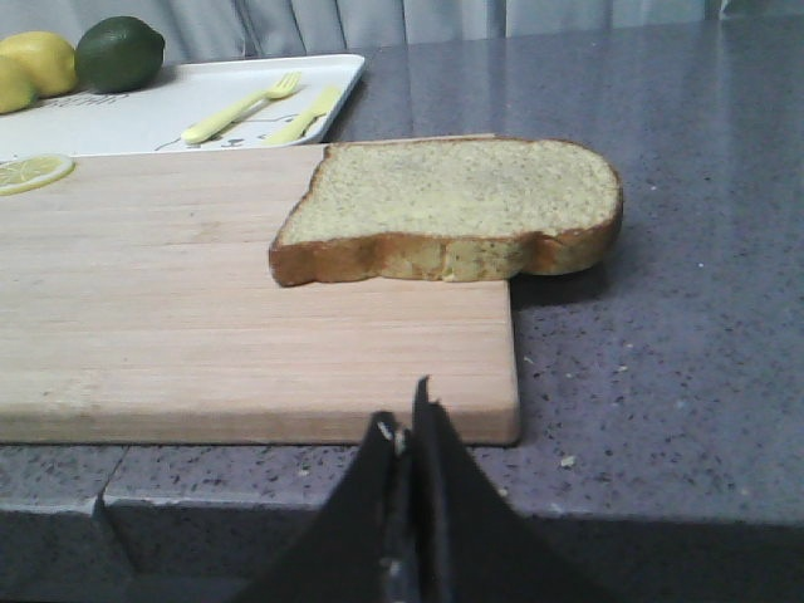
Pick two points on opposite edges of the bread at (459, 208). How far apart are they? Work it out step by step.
Physical span: about 13.8 cm
Edge pixels: (290, 213), (622, 205)
Span in pixels = sqrt((622 - 290)^2 + (213 - 205)^2) = 332 px
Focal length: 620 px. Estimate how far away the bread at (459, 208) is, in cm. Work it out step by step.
Depth = focal length * physical span / span in pixels = 620 * 13.8 / 332 = 25.8 cm
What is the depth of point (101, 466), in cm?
19.7
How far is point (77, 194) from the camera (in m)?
0.357
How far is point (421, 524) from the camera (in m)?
0.092
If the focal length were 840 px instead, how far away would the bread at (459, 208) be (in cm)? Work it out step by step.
Depth = focal length * physical span / span in pixels = 840 * 13.8 / 332 = 34.9 cm
